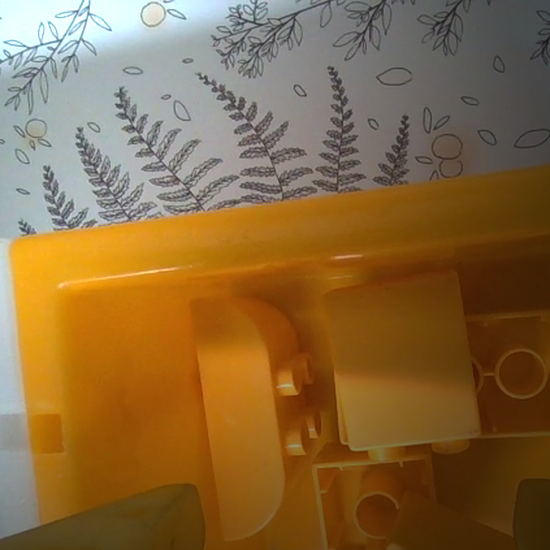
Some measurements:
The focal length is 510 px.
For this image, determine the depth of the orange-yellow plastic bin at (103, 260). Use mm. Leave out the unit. 88
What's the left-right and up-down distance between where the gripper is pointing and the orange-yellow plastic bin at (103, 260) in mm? left: 44, up: 43
